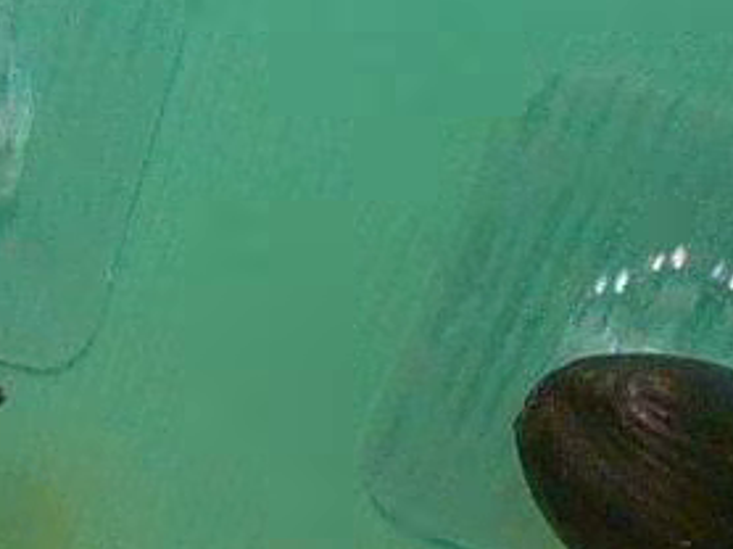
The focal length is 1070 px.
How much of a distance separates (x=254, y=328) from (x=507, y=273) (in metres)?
0.03

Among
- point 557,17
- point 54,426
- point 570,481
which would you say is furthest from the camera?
point 54,426

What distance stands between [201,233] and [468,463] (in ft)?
0.15

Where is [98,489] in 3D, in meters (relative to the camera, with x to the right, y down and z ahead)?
(-0.039, 0.032, 0.151)

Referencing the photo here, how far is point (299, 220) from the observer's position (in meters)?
0.14

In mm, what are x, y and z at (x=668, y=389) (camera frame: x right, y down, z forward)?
(24, 9, 91)

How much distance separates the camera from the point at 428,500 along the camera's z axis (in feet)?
0.47

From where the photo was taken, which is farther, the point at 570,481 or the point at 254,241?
the point at 254,241

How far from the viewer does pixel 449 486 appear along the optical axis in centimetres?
14.1

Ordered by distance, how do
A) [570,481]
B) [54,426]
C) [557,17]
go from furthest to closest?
[54,426] > [557,17] > [570,481]

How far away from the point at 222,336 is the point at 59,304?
0.96 inches

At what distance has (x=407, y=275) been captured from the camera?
0.447 ft

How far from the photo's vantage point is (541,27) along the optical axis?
0.417ft

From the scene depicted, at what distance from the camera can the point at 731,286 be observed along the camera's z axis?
130 mm

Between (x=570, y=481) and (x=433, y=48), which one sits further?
(x=433, y=48)

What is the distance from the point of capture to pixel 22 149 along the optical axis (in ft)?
0.46

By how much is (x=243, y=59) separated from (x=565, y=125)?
0.04 meters

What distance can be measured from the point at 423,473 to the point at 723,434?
6.2 centimetres

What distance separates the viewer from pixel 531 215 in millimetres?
132

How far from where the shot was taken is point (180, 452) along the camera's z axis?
14.7cm

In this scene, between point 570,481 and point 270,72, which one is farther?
point 270,72

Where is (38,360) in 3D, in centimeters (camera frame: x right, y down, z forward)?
(-4.8, 1.2, 14.8)

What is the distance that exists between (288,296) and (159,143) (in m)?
0.03
